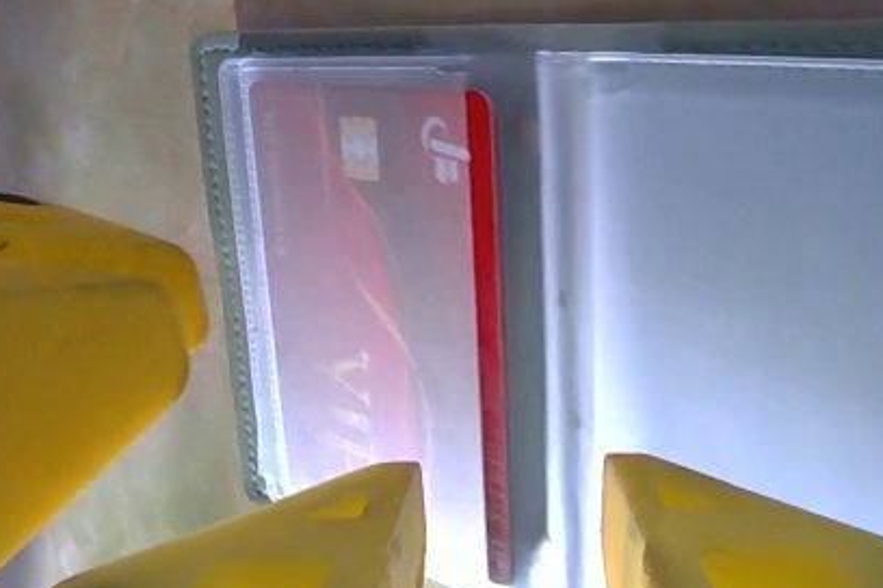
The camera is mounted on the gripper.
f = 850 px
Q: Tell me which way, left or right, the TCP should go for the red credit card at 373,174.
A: left
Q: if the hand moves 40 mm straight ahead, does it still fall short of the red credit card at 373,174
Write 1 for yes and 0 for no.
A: 1
